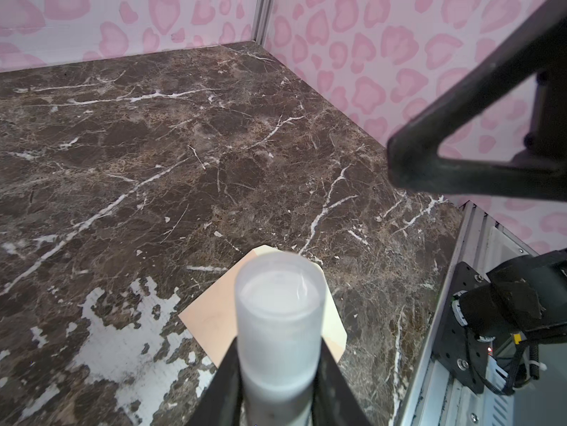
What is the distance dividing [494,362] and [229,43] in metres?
0.823

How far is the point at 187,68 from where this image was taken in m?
0.509

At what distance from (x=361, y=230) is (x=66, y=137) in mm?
468

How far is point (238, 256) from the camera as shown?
0.316 metres

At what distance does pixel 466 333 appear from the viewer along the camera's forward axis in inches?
13.99

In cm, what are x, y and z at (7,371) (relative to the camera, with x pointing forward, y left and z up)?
(19.2, 23.3, -12.4)

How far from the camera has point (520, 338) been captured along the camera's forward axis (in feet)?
1.280

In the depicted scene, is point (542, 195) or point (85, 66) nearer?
point (542, 195)

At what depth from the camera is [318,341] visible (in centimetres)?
7.0

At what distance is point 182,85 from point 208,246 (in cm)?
34.3

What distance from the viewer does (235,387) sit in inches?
2.72

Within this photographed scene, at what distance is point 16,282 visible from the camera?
225mm

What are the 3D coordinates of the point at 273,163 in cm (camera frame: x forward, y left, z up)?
(43.5, 2.0, 8.5)

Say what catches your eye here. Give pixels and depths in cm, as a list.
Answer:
- white tube (279, 313): 6.0 cm

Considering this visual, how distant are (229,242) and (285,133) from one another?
27.1cm

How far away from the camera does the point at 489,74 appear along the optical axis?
6.3 cm

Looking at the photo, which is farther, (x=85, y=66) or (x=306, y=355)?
(x=85, y=66)

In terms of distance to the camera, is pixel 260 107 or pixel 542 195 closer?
pixel 542 195
